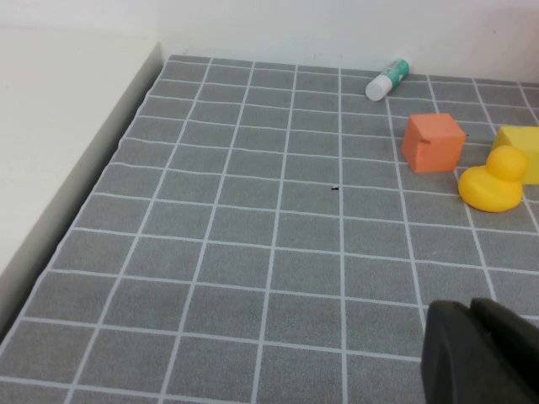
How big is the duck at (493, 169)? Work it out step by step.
True span ≈ 5.0 cm
Endpoints: (486, 211), (497, 147)
Span in pixels = √((497 − 486)² + (211 − 147)²) = 65 px
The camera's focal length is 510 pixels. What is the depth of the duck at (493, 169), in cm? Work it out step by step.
Distance = focal length × true span / span in pixels = 510 × 5.0 / 65 = 39.2 cm
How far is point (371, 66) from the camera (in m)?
0.58
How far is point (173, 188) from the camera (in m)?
0.42
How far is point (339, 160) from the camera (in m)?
0.45
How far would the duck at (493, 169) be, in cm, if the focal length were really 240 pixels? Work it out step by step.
Distance = focal length × true span / span in pixels = 240 × 5.0 / 65 = 18.5 cm
